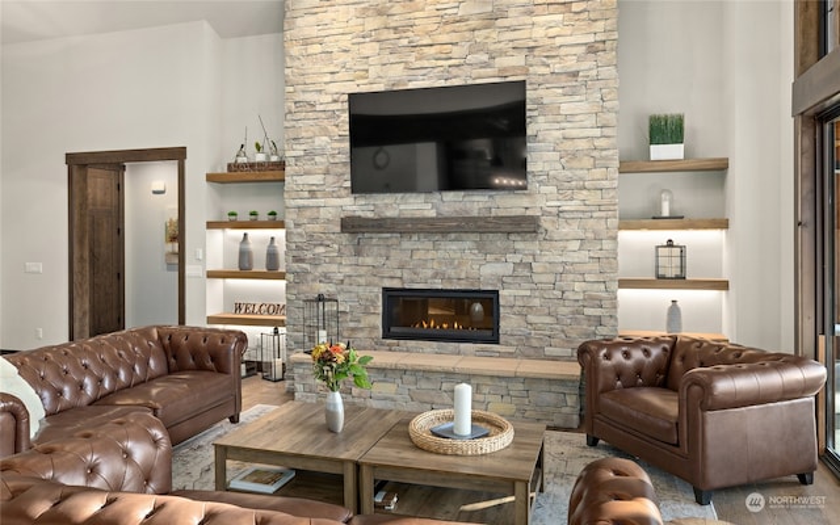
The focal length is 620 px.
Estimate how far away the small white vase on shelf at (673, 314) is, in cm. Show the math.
Opposite edges: (674, 299), (674, 334)
Real span ~ 29.5 cm
Apparent span = 334 - 299 = 35 px
Depth = focal length * real span / apparent span = 620 * 29.5 / 35 = 522.6 cm
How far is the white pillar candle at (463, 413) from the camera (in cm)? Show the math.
Opposite edges: (463, 382), (463, 437)
Real span ~ 27.9 cm
Apparent span = 437 - 382 = 55 px
Depth = focal length * real span / apparent span = 620 * 27.9 / 55 = 314.5 cm
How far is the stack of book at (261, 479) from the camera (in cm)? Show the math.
Opposite edges: (228, 488), (294, 471)
Real span ~ 36.4 cm
Apparent span = sqrt((294 - 228)**2 + (488 - 471)**2) = 68 px
Depth = focal length * real span / apparent span = 620 * 36.4 / 68 = 331.9 cm
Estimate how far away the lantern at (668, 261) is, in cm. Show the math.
Opposite edges: (670, 238), (670, 279)
Real span ~ 35.1 cm
Apparent span = 279 - 238 = 41 px
Depth = focal length * real span / apparent span = 620 * 35.1 / 41 = 530.8 cm
